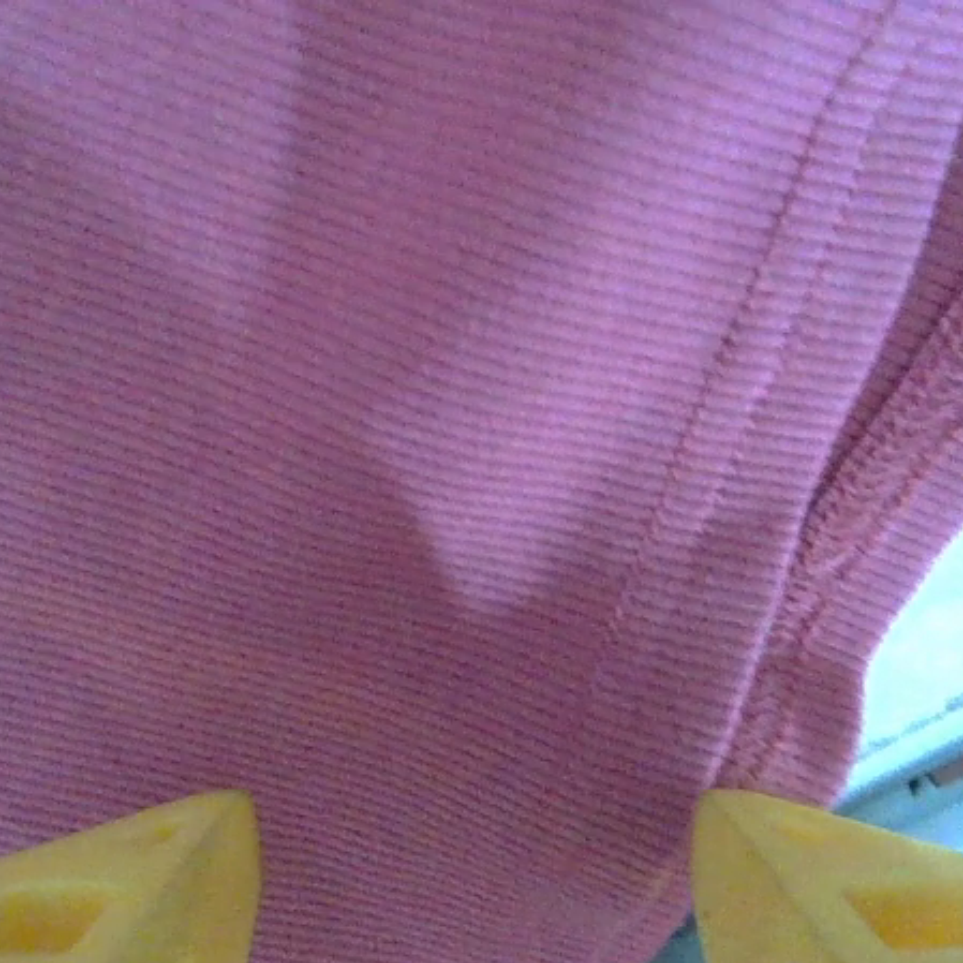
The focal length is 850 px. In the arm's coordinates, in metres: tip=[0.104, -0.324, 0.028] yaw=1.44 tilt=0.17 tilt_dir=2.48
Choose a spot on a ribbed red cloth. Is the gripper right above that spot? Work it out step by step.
Ribbed red cloth: pixel (430, 423)
Spot straight below the gripper: (467, 784)
Gap right in the image ~ -0.004 m
Gap up in the image ~ 0.045 m
Image right, in the arm's axes = (cos(yaw), sin(yaw)) = (cos(1.44), sin(1.44)) = (0.130, 0.991)
Image up, in the arm's axes = (-sin(yaw), cos(yaw)) = (-0.991, 0.130)
Move = gap right * image right + gap up * image up = -0.004 * (0.130, 0.991) + 0.045 * (-0.991, 0.130) = (-0.045, 0.002) m
New position = tip + move = (0.104, -0.324) + (-0.045, 0.002) = (0.059, -0.322) m
Length of the move = sqrt((-0.045)**2 + 0.002**2) = 0.045 m
Lined up (within 0.02 m)? 0.045 >= 0.02, so no
